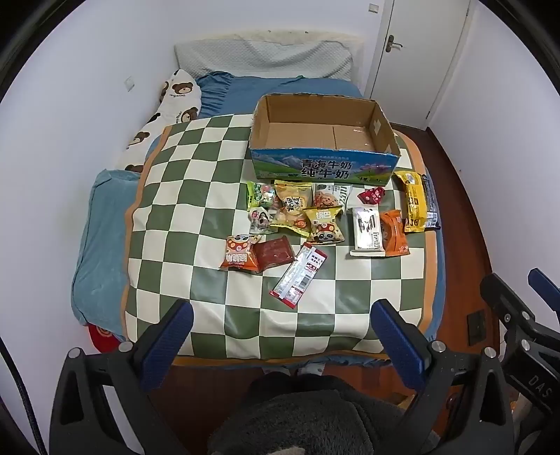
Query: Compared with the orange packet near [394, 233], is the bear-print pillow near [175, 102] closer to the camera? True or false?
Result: False.
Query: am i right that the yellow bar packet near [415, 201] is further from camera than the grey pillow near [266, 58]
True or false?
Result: False.
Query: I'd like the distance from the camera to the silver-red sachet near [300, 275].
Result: About 425 millimeters.
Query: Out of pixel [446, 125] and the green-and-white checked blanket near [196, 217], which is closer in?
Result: The green-and-white checked blanket near [196, 217].
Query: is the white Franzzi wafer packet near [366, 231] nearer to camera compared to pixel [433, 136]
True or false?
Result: True.
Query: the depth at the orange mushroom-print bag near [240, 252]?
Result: About 425 millimeters.
